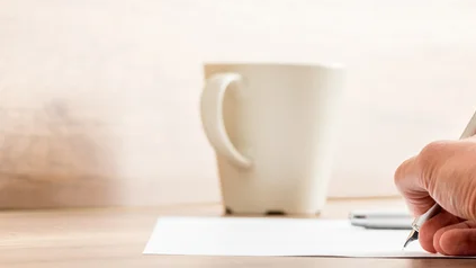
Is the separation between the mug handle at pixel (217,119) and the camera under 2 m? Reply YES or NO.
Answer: YES
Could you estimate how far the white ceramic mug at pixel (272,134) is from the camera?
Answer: approx. 0.961 m
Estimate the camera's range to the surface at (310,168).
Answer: approx. 0.974 m
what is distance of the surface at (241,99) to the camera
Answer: approx. 0.960 m
